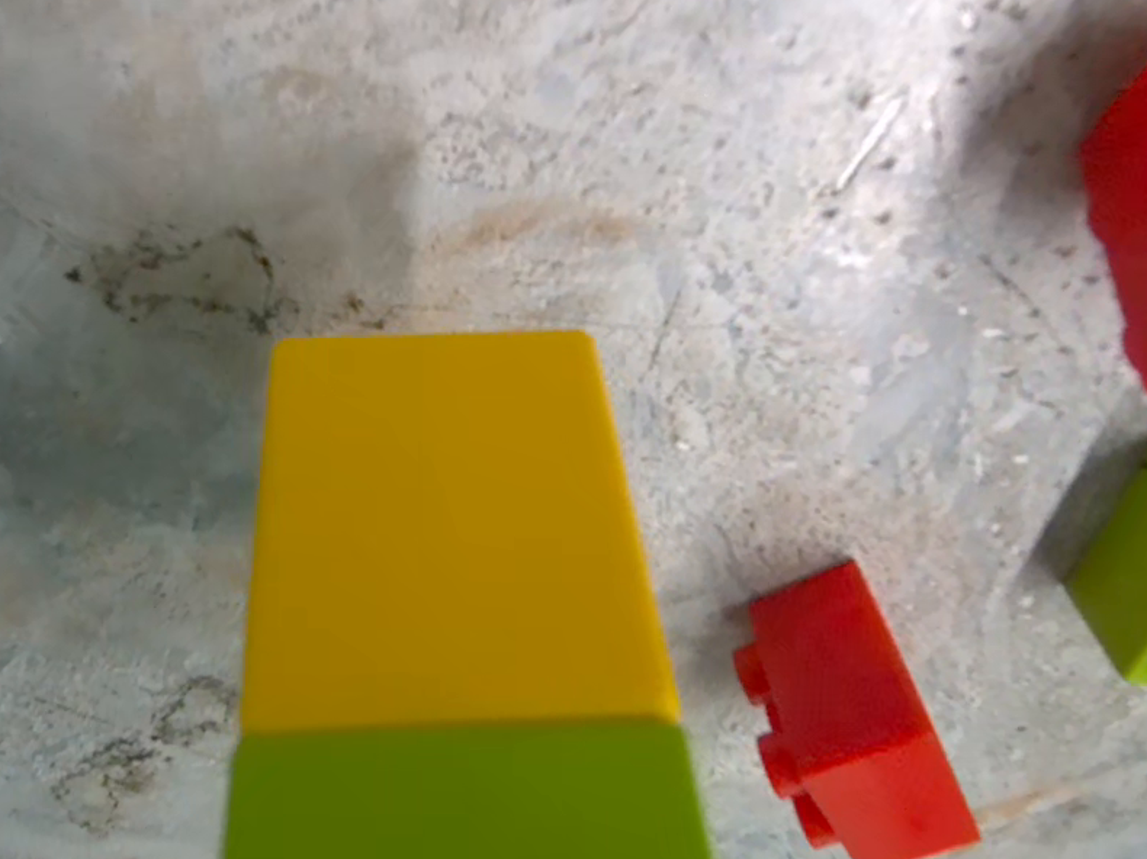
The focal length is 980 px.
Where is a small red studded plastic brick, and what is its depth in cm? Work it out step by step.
Location: (851, 750)
Edges: (764, 767), (918, 697)
Size in the image = √((918 − 764)² + (767 − 697)²) = 169 px
True size ≈ 2.4 cm
Distance from the camera = focal length × true size ÷ size in the image = 980 × 2.4 ÷ 169 = 13.9 cm
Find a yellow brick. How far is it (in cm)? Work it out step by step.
Location: (455, 592)
Edges: (256, 537), (634, 525)
Size in the image = √((634 − 256)² + (537 − 525)²) = 378 px
True size ≈ 3.0 cm
Distance from the camera = focal length × true size ÷ size in the image = 980 × 3.0 ÷ 378 = 7.8 cm
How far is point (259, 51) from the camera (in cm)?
10.9
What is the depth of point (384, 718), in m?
0.067
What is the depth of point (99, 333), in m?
0.131
